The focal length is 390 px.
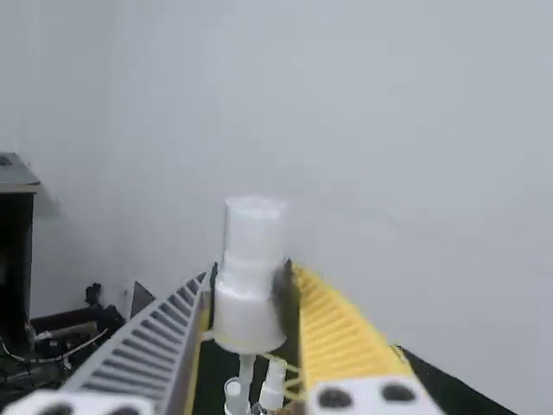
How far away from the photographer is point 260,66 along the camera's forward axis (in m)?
0.94

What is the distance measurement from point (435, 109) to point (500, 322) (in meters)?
0.35

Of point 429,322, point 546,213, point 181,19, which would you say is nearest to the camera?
point 546,213

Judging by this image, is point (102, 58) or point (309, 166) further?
point (102, 58)

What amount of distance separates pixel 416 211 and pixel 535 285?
20.4 centimetres

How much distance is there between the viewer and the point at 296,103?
866 millimetres

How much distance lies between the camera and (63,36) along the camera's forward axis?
151.0cm

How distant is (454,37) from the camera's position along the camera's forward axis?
0.62 meters

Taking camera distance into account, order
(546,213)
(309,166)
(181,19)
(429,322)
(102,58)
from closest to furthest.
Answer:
(546,213), (429,322), (309,166), (181,19), (102,58)

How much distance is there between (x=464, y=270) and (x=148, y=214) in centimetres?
107.2

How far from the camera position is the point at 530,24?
1.781ft

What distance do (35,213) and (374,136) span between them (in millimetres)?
1477

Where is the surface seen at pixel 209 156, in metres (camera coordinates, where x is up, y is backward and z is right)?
(0.131, -1.114, -0.161)

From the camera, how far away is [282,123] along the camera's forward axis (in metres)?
0.90

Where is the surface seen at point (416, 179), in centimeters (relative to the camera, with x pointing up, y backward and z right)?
(4.1, -68.7, 26.4)

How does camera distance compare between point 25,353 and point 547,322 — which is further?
point 25,353

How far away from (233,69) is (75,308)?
1404 mm

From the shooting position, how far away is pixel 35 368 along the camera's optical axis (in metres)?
1.55

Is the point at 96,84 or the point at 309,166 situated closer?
the point at 309,166

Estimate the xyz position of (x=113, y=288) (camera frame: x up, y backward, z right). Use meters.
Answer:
(-0.372, -1.712, -0.663)

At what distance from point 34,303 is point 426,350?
1.67 m

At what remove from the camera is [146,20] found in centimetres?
128.0

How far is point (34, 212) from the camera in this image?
1.63 meters
